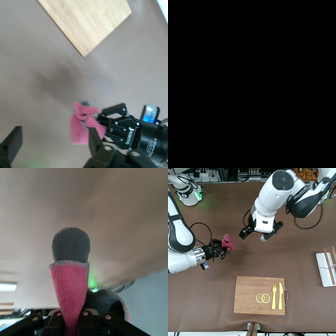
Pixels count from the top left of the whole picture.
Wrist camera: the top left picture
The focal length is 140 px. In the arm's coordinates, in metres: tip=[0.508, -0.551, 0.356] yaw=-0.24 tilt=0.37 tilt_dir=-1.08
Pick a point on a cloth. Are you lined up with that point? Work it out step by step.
Cloth: pixel (78, 133)
Where the gripper would land: (36, 69)
Error right in the image ≈ 0.059 m
Error up in the image ≈ -0.070 m
Image right, in the arm's axes = (cos(yaw), sin(yaw)) = (cos(-0.24), sin(-0.24)) = (0.971, -0.238)
Image up, in the arm's axes = (-sin(yaw), cos(yaw)) = (0.238, 0.971)
Move = error right × image right + error up × image up = 0.059 × (0.971, -0.238) + (-0.070) × (0.238, 0.971) = (0.041, -0.082) m
Target = tip + move = (0.508, -0.551) + (0.041, -0.082) = (0.549, -0.633) m
Length of the move = √(0.041² + (-0.082)²) = 0.092 m
Lined up (within 0.02 m)? 0.092 ≥ 0.02, so no
